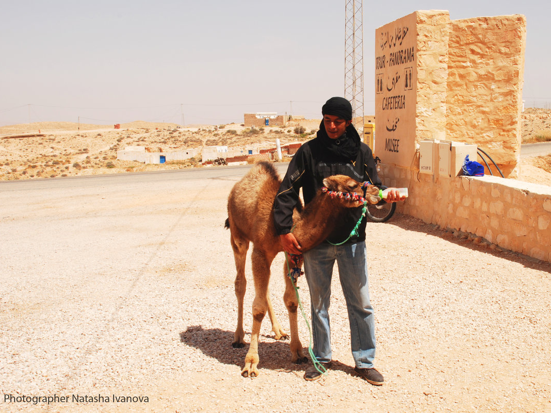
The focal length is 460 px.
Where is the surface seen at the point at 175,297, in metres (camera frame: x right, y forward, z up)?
(-1.30, 6.01, -1.18)

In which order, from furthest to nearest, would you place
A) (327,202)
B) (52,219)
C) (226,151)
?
(226,151) > (52,219) > (327,202)

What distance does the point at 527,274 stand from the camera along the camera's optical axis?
20.2 ft

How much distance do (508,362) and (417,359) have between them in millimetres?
763

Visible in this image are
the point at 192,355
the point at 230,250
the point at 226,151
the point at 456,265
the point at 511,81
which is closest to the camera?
the point at 192,355

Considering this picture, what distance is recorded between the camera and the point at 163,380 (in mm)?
3924

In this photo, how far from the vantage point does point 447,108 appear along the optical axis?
10147mm

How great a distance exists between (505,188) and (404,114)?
11.1 feet

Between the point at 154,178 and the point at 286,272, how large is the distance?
18.1 metres

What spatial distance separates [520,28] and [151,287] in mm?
8971

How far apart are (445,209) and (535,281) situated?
9.53 ft

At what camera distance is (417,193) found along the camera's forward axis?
9.56 metres

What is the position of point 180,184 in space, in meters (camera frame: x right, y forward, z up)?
(-3.79, 18.42, 0.88)

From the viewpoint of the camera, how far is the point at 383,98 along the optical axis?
10.8m

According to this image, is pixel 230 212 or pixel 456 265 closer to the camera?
pixel 230 212

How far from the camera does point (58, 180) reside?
22.4 m

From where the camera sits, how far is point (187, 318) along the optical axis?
17.5ft

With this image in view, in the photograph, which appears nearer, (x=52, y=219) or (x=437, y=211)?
(x=437, y=211)

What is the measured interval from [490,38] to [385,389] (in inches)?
344

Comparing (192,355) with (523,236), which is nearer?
(192,355)

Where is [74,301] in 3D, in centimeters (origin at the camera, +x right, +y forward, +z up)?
(-261, 602, -123)

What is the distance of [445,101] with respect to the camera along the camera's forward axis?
9625mm

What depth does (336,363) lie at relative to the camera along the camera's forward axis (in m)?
4.07
